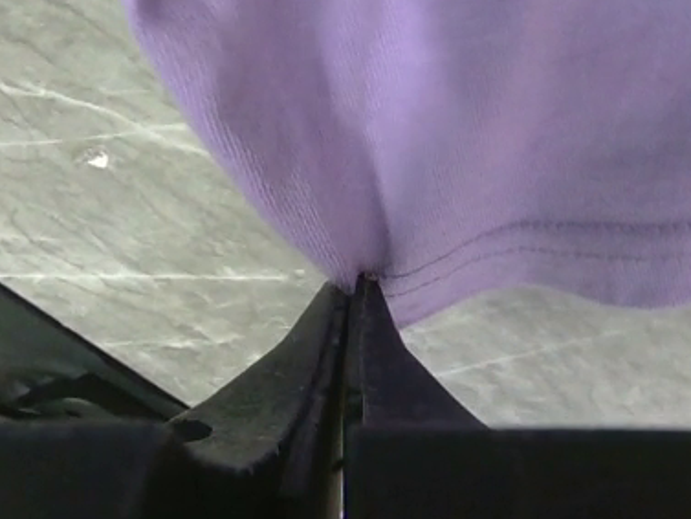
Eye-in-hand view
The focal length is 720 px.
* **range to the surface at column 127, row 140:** 160 millimetres.
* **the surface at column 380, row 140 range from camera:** 136 millimetres.
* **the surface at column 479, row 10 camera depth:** 114 millimetres.
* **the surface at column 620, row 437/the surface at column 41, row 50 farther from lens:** The surface at column 41, row 50.
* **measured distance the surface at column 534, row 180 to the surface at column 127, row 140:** 88 millimetres.
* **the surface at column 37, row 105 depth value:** 155 millimetres.
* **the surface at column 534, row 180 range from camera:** 142 millimetres.
